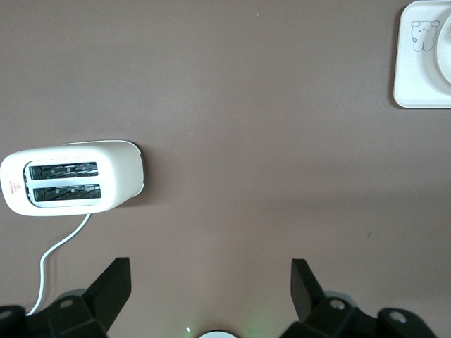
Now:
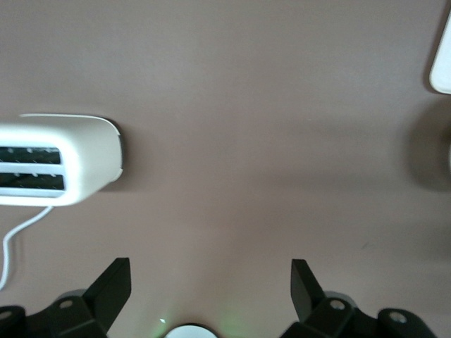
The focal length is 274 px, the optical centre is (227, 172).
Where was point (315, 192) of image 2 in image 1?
[316, 189]
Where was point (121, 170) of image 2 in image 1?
[143, 185]
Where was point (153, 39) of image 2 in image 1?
[165, 72]
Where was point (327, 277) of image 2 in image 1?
[339, 269]
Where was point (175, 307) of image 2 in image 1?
[198, 314]
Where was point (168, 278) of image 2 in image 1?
[190, 285]
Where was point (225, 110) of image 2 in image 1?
[229, 124]
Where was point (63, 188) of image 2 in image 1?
[100, 196]
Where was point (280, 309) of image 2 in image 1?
hidden
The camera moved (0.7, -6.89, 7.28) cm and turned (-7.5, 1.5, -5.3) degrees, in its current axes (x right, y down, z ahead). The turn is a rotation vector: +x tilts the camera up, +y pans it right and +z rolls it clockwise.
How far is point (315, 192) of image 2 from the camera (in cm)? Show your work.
Same point in image 1: (316, 189)
Lens distortion: small
Corrected for the turn = (316, 189) rotated by (7.5, -1.5, 5.3) degrees = (308, 161)
Parallax in y = 161 - 192 = -31 px
Pixels from centre = 161 - 172 = -11 px
Depth = (focal length * move down - pixels from centre * move ahead) / parallax = (274 * (-6.89) - (-11) * 7.28) / (-31) = (-1887.86 - (-80.08)) / (-31) = -1807.78 / (-31) = 58.3 cm
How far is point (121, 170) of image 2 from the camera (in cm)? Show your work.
Same point in image 1: (143, 185)
Lens distortion: small
Corrected for the turn = (143, 185) rotated by (7.5, -1.5, 5.3) degrees = (136, 141)
Parallax in y = 141 - 170 = -29 px
Pixels from centre = 141 - 172 = -31 px
Depth = (focal length * move down - pixels from centre * move ahead) / parallax = (274 * (-6.89) - (-31) * 7.28) / (-29) = (-1887.86 - (-225.68)) / (-29) = -1662.18 / (-29) = 57.3 cm
